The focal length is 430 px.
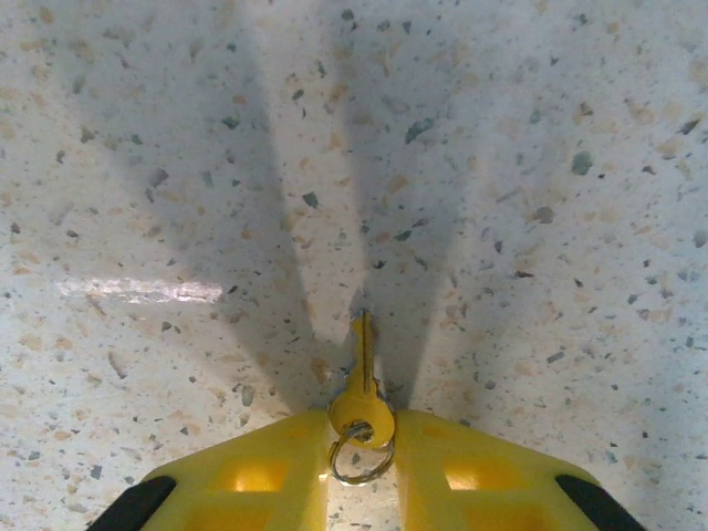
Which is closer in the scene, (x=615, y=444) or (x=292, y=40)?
(x=292, y=40)

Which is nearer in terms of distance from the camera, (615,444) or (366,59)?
(366,59)

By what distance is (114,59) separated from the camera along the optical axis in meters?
0.066

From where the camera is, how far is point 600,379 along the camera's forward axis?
90 millimetres

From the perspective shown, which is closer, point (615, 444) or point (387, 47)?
point (387, 47)

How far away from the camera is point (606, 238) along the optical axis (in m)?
0.079

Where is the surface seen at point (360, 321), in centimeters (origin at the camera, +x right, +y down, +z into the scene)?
(0.1, 1.0, 8.3)

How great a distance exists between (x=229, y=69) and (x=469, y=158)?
0.041 meters

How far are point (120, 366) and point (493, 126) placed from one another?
0.276 ft

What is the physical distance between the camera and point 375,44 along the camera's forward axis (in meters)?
0.066

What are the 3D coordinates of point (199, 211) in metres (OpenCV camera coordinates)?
(-0.027, -0.010, 0.075)

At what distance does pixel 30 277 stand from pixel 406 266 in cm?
7.0

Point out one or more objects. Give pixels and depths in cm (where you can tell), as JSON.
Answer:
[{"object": "small ring", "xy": [356, 462]}, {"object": "key", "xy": [363, 382], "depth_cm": 8.6}]

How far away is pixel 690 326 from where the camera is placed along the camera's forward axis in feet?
0.281

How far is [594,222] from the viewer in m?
0.077

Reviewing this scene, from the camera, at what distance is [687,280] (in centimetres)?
8.2

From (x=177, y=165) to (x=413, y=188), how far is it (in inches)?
1.58

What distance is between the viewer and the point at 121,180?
0.073m
